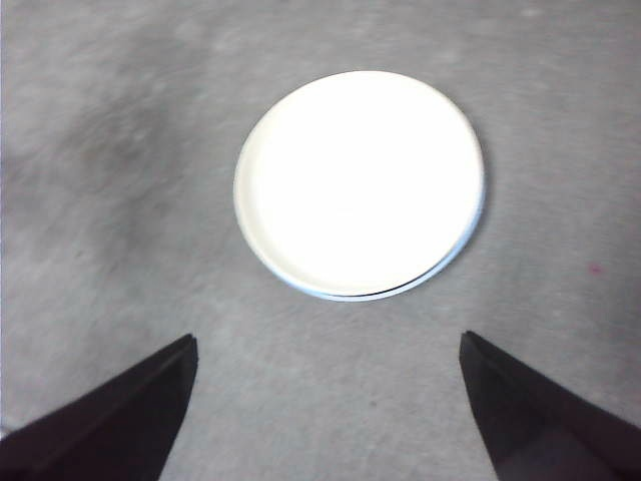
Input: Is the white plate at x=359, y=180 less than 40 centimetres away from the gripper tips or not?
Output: Yep
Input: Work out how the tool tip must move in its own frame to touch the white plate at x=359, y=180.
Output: Right: 2.7 centimetres, then down: 2.6 centimetres, then forward: 29.5 centimetres
